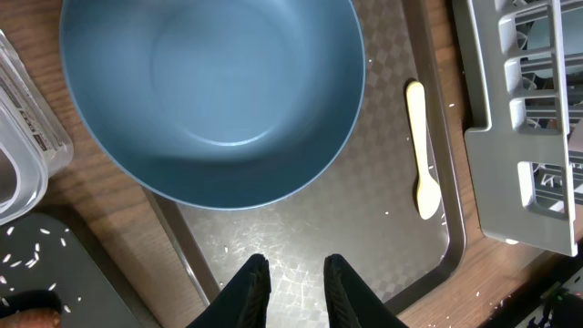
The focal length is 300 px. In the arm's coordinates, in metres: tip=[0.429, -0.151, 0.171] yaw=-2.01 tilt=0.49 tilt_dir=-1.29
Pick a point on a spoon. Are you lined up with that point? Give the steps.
Spoon: pixel (428, 187)
Going straight down, the gripper lands at: (220, 180)
Offset right in the picture: about 0.233 m
Offset up in the picture: about -0.025 m
Picture right, in the arm's axes = (cos(yaw), sin(yaw)) = (cos(-2.01), sin(-2.01)) = (-0.425, -0.905)
Picture up, in the arm's axes = (-sin(yaw), cos(yaw)) = (0.905, -0.425)
Move = offset right * picture right + offset up * picture up = 0.233 * (-0.425, -0.905) + (-0.025) * (0.905, -0.425) = (-0.122, -0.200) m
New position = tip + move = (0.429, -0.151) + (-0.122, -0.200) = (0.307, -0.351) m
Length of the move = sqrt((-0.122)^2 + (-0.200)^2) = 0.234 m
Lined up (within 0.02 m)? 0.234 >= 0.02, so no
